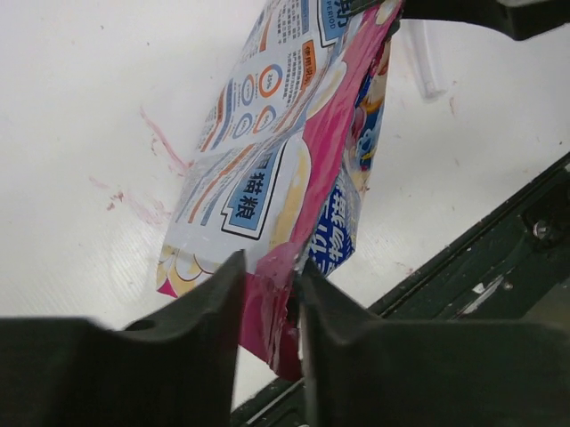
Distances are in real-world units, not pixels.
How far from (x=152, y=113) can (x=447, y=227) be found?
16.29 inches

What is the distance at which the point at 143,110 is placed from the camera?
0.423 m

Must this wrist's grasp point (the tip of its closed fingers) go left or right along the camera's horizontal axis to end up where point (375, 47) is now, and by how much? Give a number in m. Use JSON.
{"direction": "right", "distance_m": 0.046}

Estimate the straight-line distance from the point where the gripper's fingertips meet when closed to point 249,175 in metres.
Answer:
0.065

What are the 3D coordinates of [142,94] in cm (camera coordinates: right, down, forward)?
(-17.7, -15.1, 42.4)

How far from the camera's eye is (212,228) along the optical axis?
0.666ft

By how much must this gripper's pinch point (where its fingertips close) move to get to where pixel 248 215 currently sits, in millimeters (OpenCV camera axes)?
(-13, -20, 28)

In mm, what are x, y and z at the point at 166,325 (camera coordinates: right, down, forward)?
(-26, 23, 75)

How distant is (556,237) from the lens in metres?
0.503

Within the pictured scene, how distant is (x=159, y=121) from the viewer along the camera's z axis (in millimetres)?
425

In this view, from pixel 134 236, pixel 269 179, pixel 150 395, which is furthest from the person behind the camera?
pixel 134 236

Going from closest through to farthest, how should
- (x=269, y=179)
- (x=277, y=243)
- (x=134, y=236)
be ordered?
(x=277, y=243) < (x=269, y=179) < (x=134, y=236)

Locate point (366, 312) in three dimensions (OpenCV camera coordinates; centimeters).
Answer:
(2.0, 2.4, 8.7)

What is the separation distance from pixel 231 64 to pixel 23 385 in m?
0.469

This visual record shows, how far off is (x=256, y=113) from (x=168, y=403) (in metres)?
0.241

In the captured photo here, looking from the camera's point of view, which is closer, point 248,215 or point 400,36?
point 248,215

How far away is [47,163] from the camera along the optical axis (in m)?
0.399

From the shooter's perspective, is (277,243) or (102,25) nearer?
(277,243)

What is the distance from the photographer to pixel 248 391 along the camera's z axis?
41.4 cm

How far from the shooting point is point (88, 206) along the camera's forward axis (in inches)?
15.86

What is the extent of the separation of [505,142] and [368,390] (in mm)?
575

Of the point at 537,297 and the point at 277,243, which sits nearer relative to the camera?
the point at 277,243

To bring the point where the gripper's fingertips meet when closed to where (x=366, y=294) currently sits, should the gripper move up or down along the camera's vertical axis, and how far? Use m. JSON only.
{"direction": "down", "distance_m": 0.080}

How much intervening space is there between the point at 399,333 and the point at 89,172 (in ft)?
1.475

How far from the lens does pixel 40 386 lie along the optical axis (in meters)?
0.031

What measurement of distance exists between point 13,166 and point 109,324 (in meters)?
0.210

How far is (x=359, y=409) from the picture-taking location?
4.4cm
